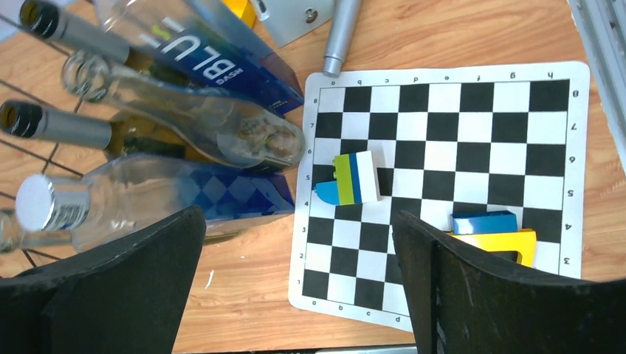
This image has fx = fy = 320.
Compute the lateral displacement of the bottle seen at (229,128) from the center of the fingertips. 7.2 centimetres to the left
Which side of the fingers is the yellow block seen at (518,241) on, and how far over? 22.8 centimetres to the right
Find the depth of the bottle seen at (229,128). 30.4 centimetres
How far forward of the tool tip is the yellow block seen at (518,241), along the tool axis? 7.9 centimetres
